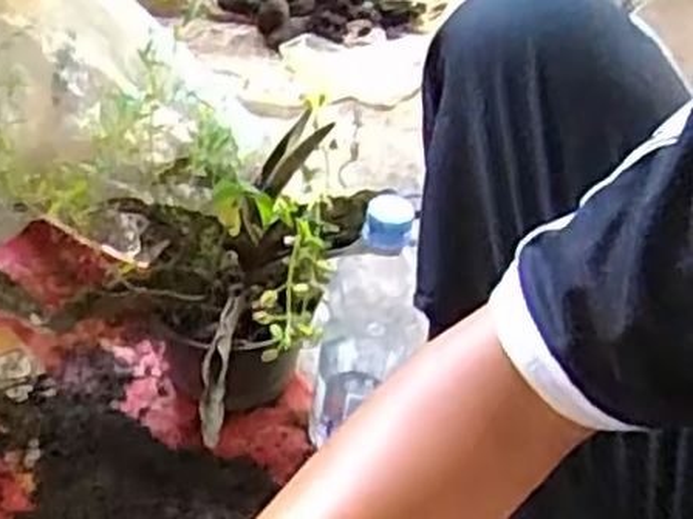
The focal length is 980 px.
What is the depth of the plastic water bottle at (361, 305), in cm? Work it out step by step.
Edge pixels: (375, 196), (349, 415)
Physical size ≈ 16.8 cm
Size in pixels = √((375 - 349)² + (415 - 196)²) = 221 px
Depth = focal length × physical size / size in pixels = 980 × 16.8 / 221 = 74.5 cm
